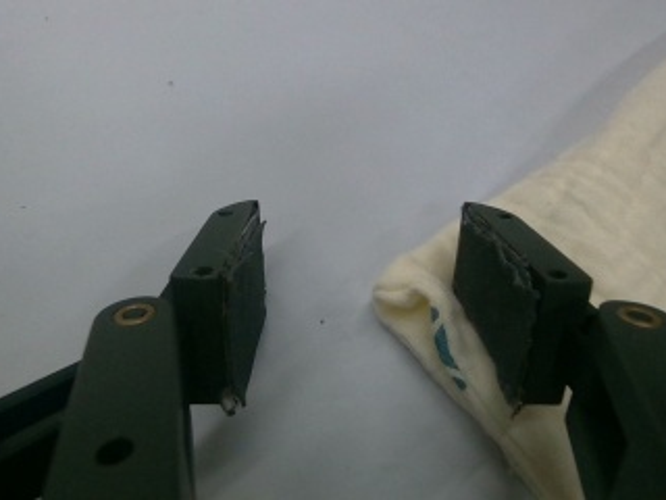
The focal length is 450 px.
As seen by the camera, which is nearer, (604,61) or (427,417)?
(427,417)

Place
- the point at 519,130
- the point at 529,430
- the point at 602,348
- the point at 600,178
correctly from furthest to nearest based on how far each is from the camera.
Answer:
the point at 519,130, the point at 600,178, the point at 529,430, the point at 602,348

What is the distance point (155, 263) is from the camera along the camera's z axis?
0.363 feet

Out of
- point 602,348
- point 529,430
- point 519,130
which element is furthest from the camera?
point 519,130

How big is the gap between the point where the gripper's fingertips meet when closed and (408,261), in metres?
0.009

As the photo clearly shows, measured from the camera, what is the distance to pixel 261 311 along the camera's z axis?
0.323ft

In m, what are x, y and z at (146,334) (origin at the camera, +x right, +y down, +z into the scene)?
(-0.026, 0.012, 0.064)

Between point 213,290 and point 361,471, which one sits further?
point 361,471

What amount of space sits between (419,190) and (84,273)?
8.8cm

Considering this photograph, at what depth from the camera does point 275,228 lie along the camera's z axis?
0.384 feet

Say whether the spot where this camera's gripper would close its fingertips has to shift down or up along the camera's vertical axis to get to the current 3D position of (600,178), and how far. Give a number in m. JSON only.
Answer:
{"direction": "up", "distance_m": 0.020}

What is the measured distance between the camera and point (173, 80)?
0.462ft

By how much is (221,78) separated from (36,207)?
6.5 centimetres

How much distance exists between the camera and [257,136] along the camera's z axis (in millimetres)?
131

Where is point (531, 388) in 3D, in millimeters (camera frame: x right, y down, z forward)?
(32, 22, 73)

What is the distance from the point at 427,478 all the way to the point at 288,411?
31mm

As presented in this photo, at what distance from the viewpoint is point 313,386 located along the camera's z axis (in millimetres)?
98

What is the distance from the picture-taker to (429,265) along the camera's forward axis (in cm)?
10.4

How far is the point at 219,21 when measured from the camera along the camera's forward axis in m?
0.155

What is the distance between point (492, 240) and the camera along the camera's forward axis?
0.081m

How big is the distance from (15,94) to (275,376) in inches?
4.65

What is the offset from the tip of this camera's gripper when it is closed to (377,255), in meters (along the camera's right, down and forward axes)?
(0.002, -0.001, 0.003)

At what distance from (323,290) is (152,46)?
0.103 meters

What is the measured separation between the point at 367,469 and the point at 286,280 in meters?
0.046

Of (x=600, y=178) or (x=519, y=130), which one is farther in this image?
(x=519, y=130)

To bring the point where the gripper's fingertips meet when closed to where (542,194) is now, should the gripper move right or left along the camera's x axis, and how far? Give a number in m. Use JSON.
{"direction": "right", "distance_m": 0.040}

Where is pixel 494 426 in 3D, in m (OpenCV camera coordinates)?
(0.032, 0.035, 0.090)
